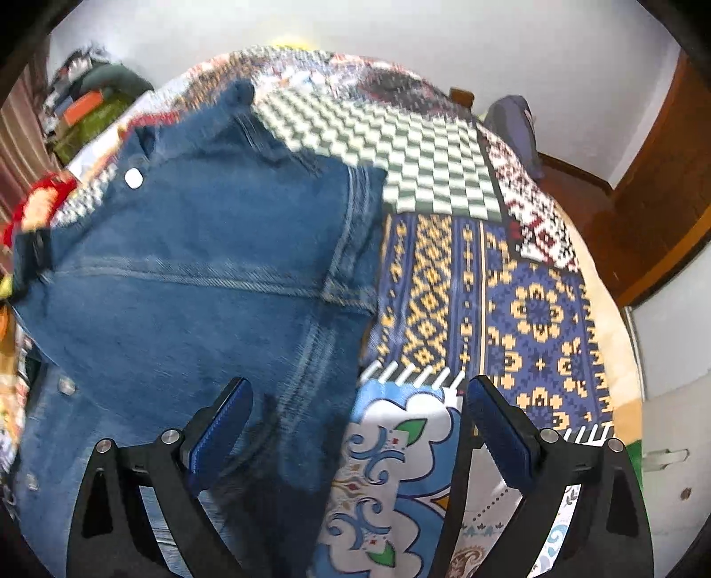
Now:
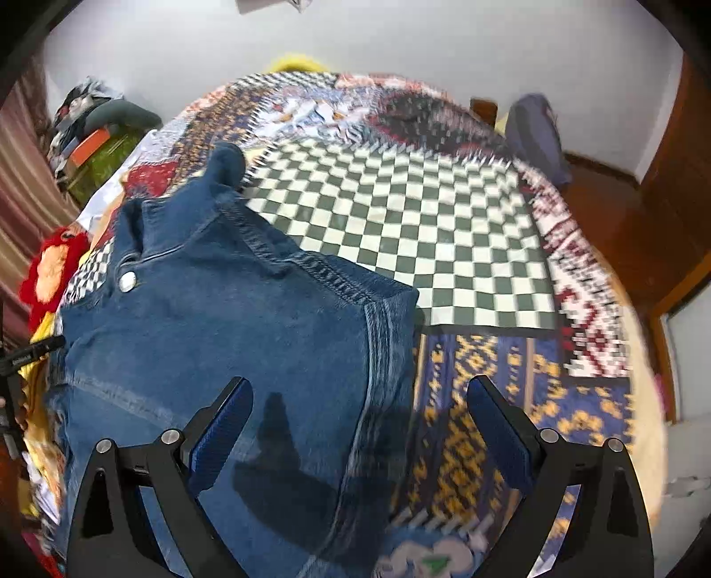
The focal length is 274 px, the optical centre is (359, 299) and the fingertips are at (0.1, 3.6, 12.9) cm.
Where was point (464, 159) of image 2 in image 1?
[433, 116]
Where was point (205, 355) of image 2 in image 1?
[202, 221]
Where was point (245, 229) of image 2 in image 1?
[251, 133]
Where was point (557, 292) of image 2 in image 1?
[506, 201]
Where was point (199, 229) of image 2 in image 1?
[211, 132]
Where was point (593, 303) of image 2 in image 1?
[538, 214]
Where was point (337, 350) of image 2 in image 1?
[321, 196]
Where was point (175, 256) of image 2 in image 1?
[185, 154]
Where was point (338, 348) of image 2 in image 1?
[322, 194]
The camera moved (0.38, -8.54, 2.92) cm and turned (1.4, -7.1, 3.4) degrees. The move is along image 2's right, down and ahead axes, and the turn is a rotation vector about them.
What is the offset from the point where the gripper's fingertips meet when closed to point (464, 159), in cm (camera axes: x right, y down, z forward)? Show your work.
Same point in image 1: (433, 116)
Lens distortion: too large to triangulate
Estimated depth: about 25.2 cm
Right of the camera: about 11.4 cm
Down from the camera: about -15.2 cm
From the fingertips = (right, down, depth) - fingertips = (11.4, -15.2, 25.2) - (0.1, 3.6, 12.9) = (11.3, -18.8, 12.3) cm
Between the fingers? no
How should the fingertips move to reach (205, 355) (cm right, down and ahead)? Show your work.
Same point in image 1: (202, 221)
Lens distortion: too large to triangulate
Estimated depth: about 15.5 cm
Right of the camera: about -10.0 cm
Down from the camera: about 3.6 cm
From the fingertips = (right, down, depth) - fingertips = (-10.0, 3.6, 15.5) - (0.1, 3.6, 12.9) = (-10.1, 0.0, 2.6) cm
Between the fingers? no
